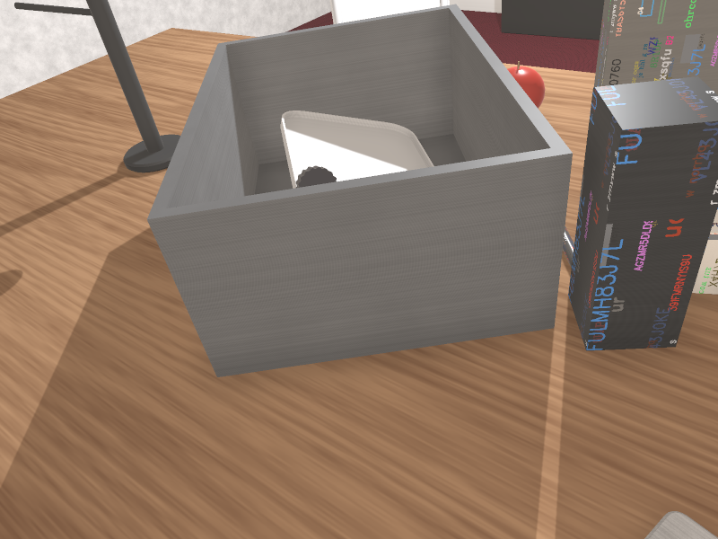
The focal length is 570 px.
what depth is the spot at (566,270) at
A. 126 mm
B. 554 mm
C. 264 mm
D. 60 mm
B.
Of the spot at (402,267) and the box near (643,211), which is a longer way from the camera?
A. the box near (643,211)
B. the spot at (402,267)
B.
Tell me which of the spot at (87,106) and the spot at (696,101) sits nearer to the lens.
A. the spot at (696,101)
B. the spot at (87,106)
A.
